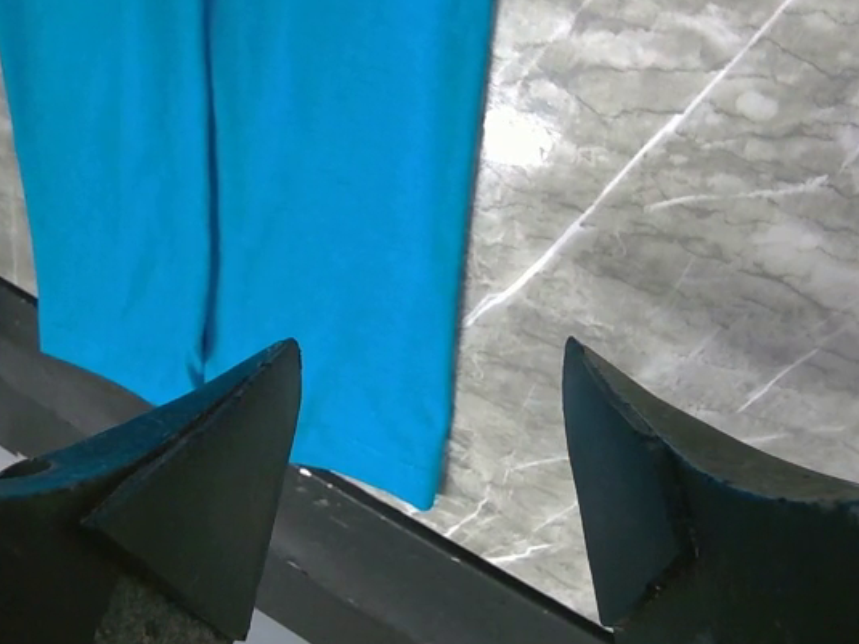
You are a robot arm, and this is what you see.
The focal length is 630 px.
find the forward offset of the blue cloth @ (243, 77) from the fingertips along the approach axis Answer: Roughly 12cm
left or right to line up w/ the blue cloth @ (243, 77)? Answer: Left
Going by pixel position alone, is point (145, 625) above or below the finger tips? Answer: Below
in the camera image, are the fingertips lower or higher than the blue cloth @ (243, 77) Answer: Lower
